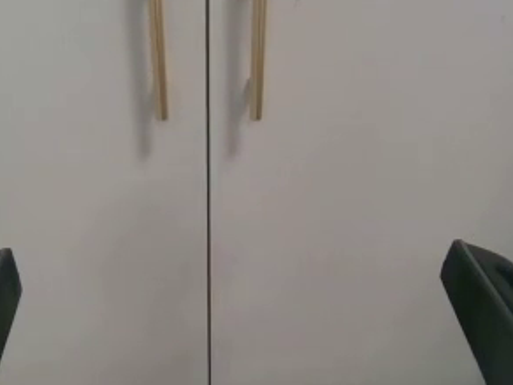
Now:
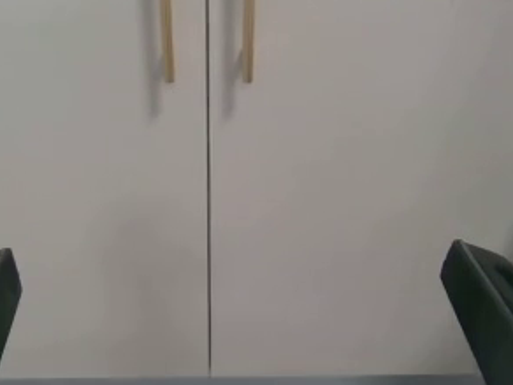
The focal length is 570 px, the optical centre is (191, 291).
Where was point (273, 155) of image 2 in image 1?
[284, 200]
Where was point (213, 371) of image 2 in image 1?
out of view
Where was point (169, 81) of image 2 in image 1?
[162, 119]
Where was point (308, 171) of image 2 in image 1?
[325, 218]
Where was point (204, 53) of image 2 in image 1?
[204, 84]
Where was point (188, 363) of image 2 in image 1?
out of view
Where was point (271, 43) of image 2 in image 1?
[284, 71]
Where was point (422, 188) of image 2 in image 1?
[457, 237]
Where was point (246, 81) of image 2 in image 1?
[254, 118]
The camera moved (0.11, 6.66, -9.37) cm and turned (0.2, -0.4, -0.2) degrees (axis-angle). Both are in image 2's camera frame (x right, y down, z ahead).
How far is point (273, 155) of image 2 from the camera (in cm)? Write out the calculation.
In image 1: (284, 200)
Lens distortion: small
Corrected for the turn = (284, 200) rotated by (-0.2, 0.4, 0.2) degrees = (288, 202)
Parallax in y = 202 - 155 = 47 px
Pixels from centre = 202 - 291 = -89 px
Depth = (focal length * move down - pixels from centre * move ahead) / parallax = (570 * 6.66 - (-89) * (-9.37)) / 47 = (3796.2 - 833.93) / 47 = 2962.27 / 47 = 63.0 cm
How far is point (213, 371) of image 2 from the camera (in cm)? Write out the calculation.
In image 1: out of view, so can't triangulate
Depth by eye ≈ 83.9 cm
